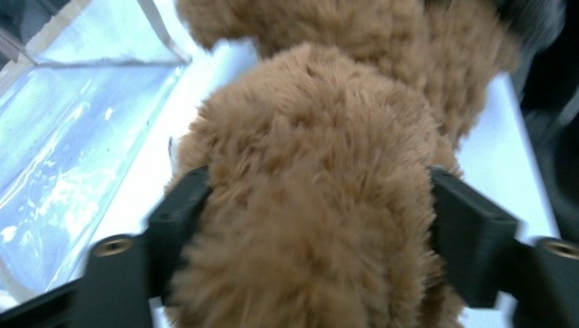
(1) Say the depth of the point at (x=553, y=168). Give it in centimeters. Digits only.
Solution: 28.6
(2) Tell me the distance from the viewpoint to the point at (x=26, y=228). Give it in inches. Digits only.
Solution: 8.9
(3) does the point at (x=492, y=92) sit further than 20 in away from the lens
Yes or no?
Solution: no
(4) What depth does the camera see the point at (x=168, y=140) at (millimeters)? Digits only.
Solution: 253
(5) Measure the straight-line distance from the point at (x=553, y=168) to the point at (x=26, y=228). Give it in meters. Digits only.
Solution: 0.466
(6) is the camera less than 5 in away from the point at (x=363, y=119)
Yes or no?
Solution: yes
